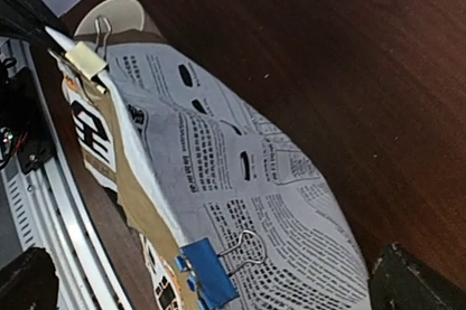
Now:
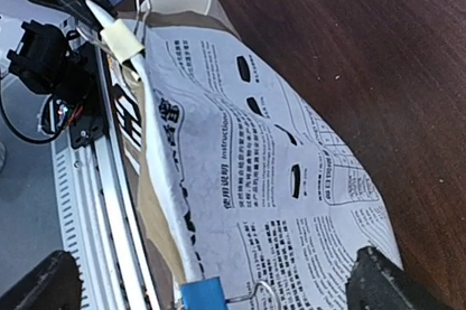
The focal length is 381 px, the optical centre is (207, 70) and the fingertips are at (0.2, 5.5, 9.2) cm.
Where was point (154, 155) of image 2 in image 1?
[132, 150]
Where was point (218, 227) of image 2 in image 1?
[189, 208]
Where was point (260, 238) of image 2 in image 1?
[224, 215]
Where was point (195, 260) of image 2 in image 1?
[183, 230]
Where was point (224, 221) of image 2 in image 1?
[192, 203]
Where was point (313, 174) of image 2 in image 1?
[259, 159]
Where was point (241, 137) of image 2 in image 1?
[195, 131]
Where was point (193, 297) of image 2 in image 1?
[191, 255]
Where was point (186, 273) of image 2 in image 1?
[178, 241]
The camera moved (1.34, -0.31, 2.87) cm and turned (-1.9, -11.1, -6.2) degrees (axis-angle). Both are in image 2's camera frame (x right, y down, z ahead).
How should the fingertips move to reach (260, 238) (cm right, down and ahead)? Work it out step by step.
Same point in image 1: (224, 215)
Lens distortion: too large to triangulate
Estimated depth ≈ 15.3 cm
Right of the camera ≈ 2.3 cm
Down from the camera ≈ 7.3 cm
Offset = (right, down, depth) − fingertips = (2.3, 7.3, 15.3) − (0.2, 5.5, 9.2) = (2.1, 1.8, 6.1) cm
If I closed now, would that point be between the fingertips? no
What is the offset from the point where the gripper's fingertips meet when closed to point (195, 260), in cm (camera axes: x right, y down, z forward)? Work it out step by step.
Same point in image 1: (183, 230)
Lens distortion: too large to triangulate
Estimated depth ≈ 10.5 cm
Right of the camera ≈ -0.3 cm
Down from the camera ≈ 5.7 cm
Offset = (right, down, depth) − fingertips = (-0.3, 5.7, 10.5) − (0.2, 5.5, 9.2) = (-0.5, 0.2, 1.3) cm
If I closed now, would that point be between the fingertips? maybe
